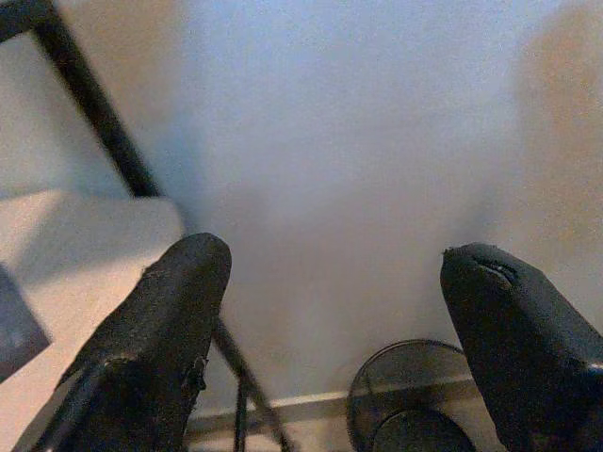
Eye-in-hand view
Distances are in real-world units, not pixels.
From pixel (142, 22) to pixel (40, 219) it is 7.9 inches.
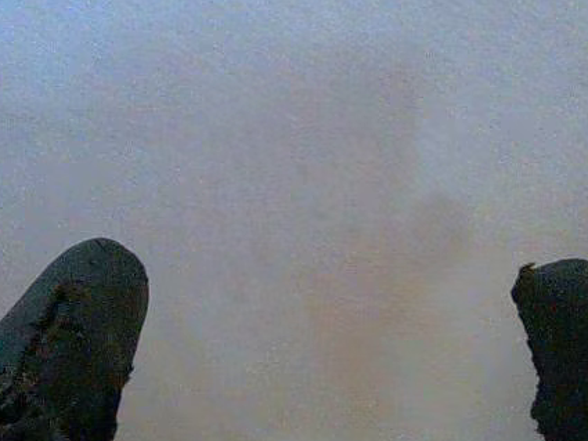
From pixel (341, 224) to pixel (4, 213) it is 7.0 inches.
